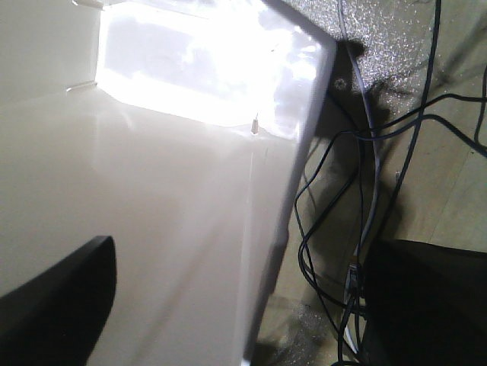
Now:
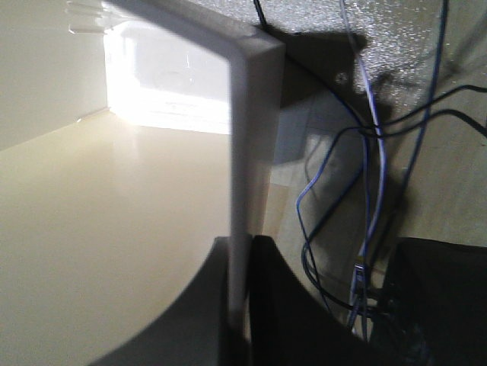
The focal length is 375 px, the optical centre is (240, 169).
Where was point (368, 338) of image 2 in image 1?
[361, 337]
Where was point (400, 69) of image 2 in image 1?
[394, 78]
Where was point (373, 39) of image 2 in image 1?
[369, 48]
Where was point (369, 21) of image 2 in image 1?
[365, 31]
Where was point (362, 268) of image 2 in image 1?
[356, 268]
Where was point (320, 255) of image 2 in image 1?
[316, 255]
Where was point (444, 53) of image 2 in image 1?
[435, 64]
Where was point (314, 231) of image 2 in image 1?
[311, 230]
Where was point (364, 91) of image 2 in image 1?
[360, 98]
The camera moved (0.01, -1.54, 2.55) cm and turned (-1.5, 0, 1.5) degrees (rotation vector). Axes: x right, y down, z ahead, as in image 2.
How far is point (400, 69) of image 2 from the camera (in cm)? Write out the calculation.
Match in image 1: (394, 78)
Lens distortion: small
Corrected for the turn = (394, 78) rotated by (1.5, 0, -1.5) degrees = (392, 63)
Parallax in x = 392 - 400 = -8 px, too small to triangulate
Estimated depth ≈ 51.6 cm
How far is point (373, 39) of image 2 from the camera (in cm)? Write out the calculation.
Match in image 1: (369, 48)
Lens distortion: small
Corrected for the turn = (369, 48) rotated by (1.5, 0, -1.5) degrees = (367, 34)
Parallax in x = 367 - 373 = -6 px, too small to triangulate
Estimated depth ≈ 50.5 cm
